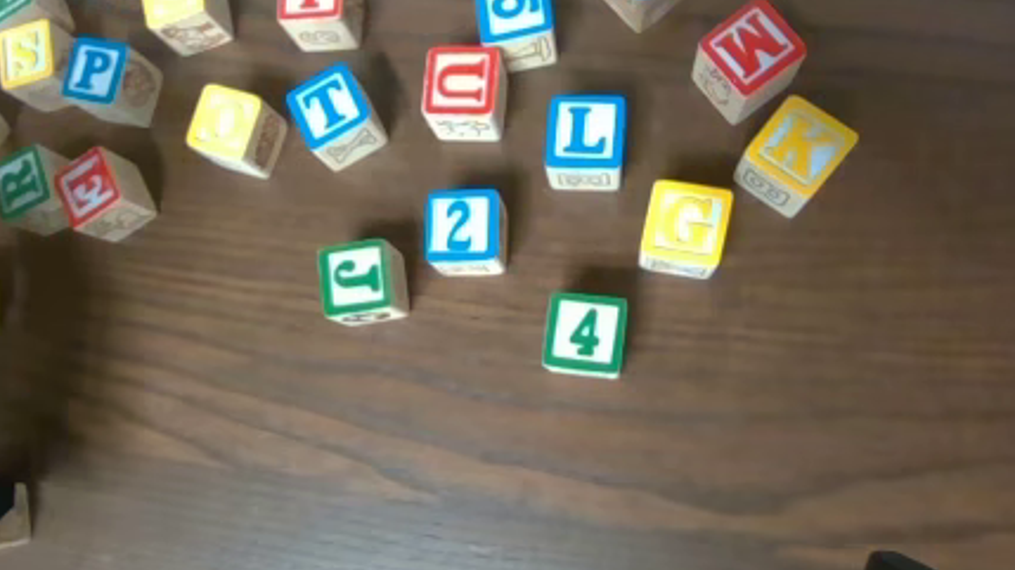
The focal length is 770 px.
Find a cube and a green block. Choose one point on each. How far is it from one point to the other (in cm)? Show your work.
Cube: at (365, 294), depth ≈ 32.2 cm
Green block: at (580, 351), depth ≈ 30.1 cm
Offset in the image plane ≈ 8.9 cm
Depth offset = 32.2 - 30.1 = 2.1 cm
Straight-line distance = sqrt(offset in the image plane^2 + depth offset^2) = sqrt(8.9^2 + 2.1^2) = 9.1 cm
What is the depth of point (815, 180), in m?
0.288
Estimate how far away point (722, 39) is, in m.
0.299
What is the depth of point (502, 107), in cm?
33.3
